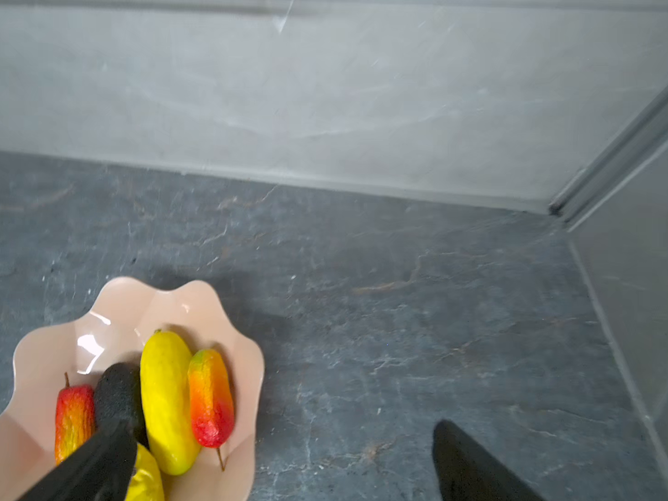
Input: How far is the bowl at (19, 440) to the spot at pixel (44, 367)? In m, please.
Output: 0.06 m.
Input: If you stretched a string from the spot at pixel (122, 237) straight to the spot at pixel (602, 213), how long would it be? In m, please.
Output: 0.65 m.
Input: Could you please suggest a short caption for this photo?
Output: Colourful produce on a grey marbled surface
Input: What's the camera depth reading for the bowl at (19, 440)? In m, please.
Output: 0.24 m.
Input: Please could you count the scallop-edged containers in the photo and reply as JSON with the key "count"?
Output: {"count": 1}
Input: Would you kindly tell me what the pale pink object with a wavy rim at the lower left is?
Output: A scalloped bowl
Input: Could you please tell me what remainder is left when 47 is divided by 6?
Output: 5
